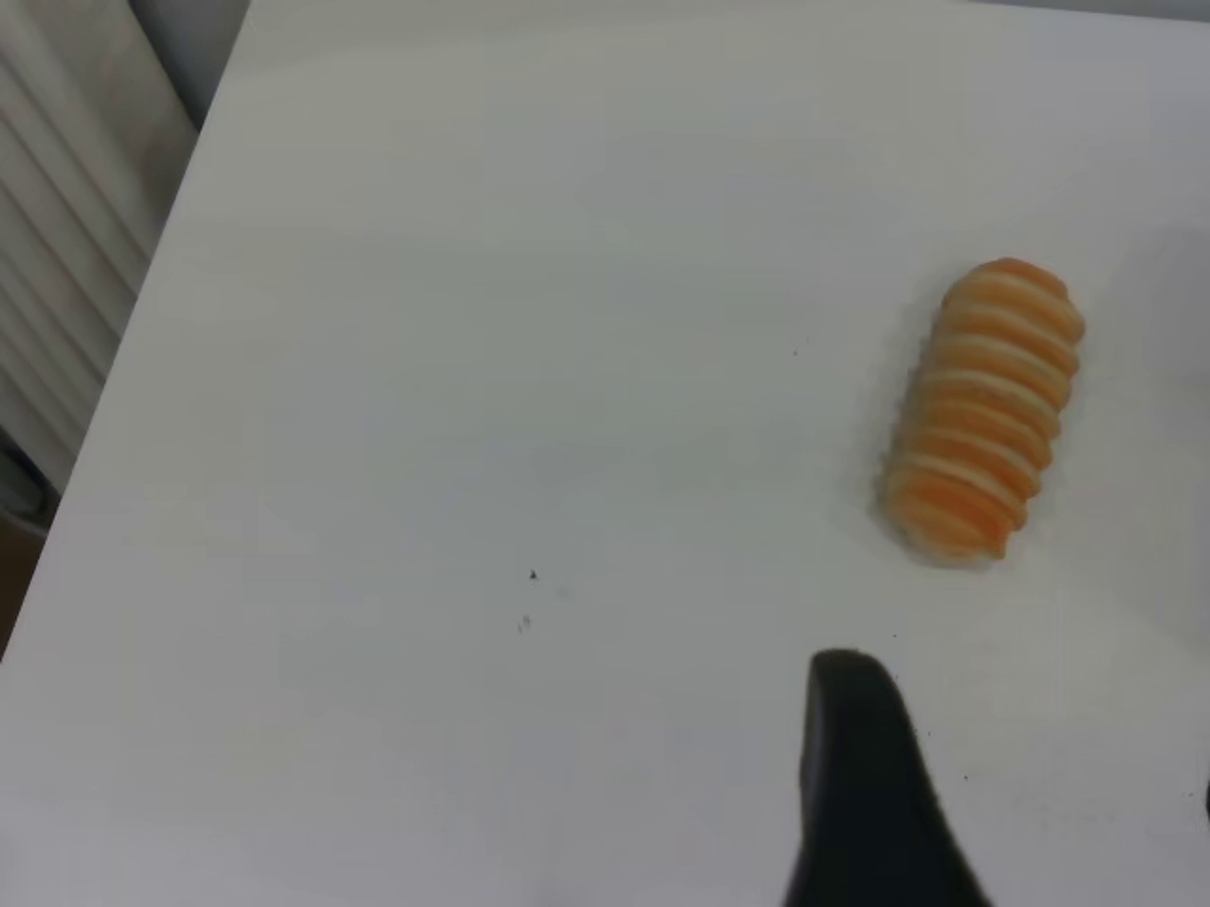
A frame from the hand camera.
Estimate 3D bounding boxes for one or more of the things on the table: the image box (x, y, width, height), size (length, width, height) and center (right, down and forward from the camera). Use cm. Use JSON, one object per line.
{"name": "orange striped bread roll", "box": [883, 259, 202, 302], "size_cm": [14.2, 6.0, 4.4], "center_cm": [16.2, -1.7, 50.3]}

